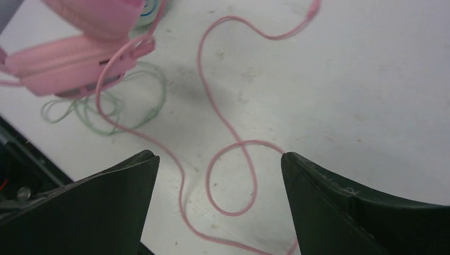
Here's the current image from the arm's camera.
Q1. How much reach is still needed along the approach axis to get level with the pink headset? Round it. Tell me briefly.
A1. Approximately 8cm.

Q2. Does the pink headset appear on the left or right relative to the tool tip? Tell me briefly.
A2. Left, as far as I can tell.

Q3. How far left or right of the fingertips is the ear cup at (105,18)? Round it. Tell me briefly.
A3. From here, 8cm left.

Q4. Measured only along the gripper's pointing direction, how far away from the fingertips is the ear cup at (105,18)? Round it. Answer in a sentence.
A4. I'd say 9cm.

